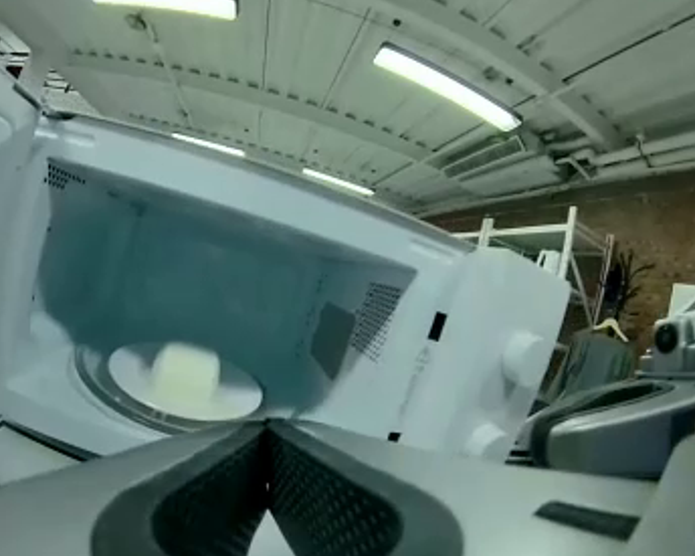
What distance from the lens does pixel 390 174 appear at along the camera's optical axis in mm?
4418

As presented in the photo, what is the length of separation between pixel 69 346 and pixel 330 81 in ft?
10.661

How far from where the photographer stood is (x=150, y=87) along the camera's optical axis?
2.858 m

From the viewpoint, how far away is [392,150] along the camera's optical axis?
367.9cm

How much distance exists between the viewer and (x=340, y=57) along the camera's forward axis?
2.367m

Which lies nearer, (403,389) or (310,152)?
(403,389)

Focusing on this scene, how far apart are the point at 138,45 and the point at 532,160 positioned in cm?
422.8

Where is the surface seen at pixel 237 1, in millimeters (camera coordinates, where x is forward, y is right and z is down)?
(1437, -578, -1770)

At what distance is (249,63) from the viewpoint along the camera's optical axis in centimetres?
258.0

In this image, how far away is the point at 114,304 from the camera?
13.55 inches

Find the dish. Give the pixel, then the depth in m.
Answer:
[182,375], 0.226 m

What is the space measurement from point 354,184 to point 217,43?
110.51 inches

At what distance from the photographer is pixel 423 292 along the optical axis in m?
0.235

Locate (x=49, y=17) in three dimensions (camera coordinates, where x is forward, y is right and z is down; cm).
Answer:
(150.9, -278.0, -274.0)

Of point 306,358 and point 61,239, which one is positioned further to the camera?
point 306,358

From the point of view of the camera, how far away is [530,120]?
2.576 meters

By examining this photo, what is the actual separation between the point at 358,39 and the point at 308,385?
2.678 metres

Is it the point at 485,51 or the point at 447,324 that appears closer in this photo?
the point at 447,324
